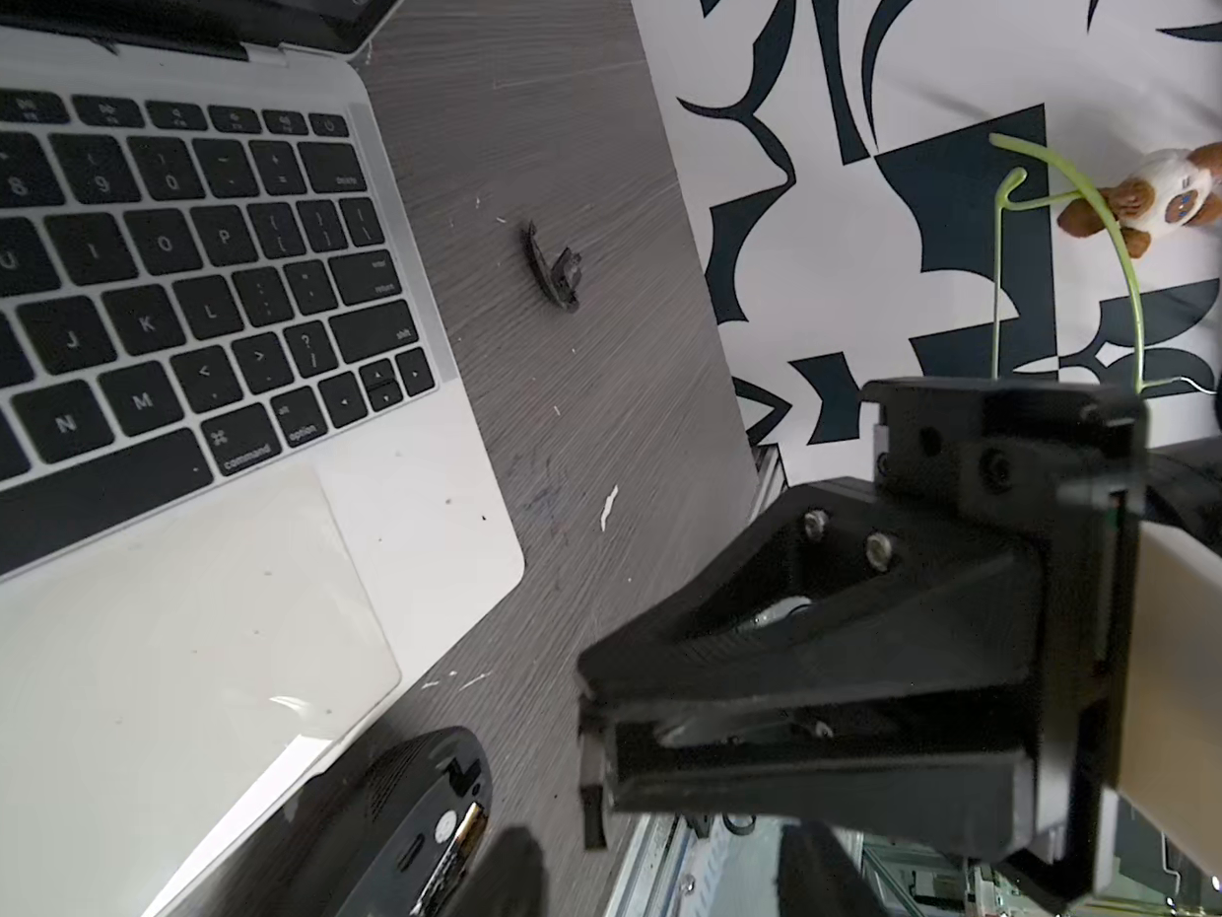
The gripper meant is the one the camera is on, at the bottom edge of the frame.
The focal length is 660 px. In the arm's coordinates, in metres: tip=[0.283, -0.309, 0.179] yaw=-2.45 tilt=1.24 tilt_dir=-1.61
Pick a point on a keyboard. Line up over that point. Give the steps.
Keyboard: at (39, 304)
Where the gripper would land: (84, 806)
Offset right in the image ≈ -0.037 m
Offset up in the image ≈ 0.112 m
Image right, in the arm's axes = (cos(yaw), sin(yaw)) = (cos(-2.45), sin(-2.45)) = (-0.770, -0.638)
Image up, in the arm's axes = (-sin(yaw), cos(yaw)) = (0.638, -0.770)
Move = offset right × image right + offset up × image up = -0.037 × (-0.770, -0.638) + 0.112 × (0.638, -0.770) = (0.100, -0.063) m
New position = tip + move = (0.283, -0.309) + (0.100, -0.063) = (0.383, -0.372) m
Length of the move = √(0.100² + (-0.063)²) = 0.118 m
Lined up before moving (within 0.02 m)? 0.118 ≥ 0.02, so no
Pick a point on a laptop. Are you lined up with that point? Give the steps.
Laptop: at (99, 522)
Where the gripper would land: (84, 806)
Offset right in the image ≈ -0.012 m, ignoring height (the point only appears right of the landing spot because of the viewpoint)
Offset up in the image ≈ 0.065 m
Image right, in the arm's axes = (cos(yaw), sin(yaw)) = (cos(-2.45), sin(-2.45)) = (-0.770, -0.638)
Image up, in the arm's axes = (-sin(yaw), cos(yaw)) = (0.638, -0.770)
Move = offset right × image right + offset up × image up = -0.012 × (-0.770, -0.638) + 0.065 × (0.638, -0.770) = (0.051, -0.042) m
New position = tip + move = (0.283, -0.309) + (0.051, -0.042) = (0.334, -0.351) m
Length of the move = √(0.051² + (-0.042)²) = 0.066 m
Lined up (within 0.02 m)? 0.066 ≥ 0.02, so no
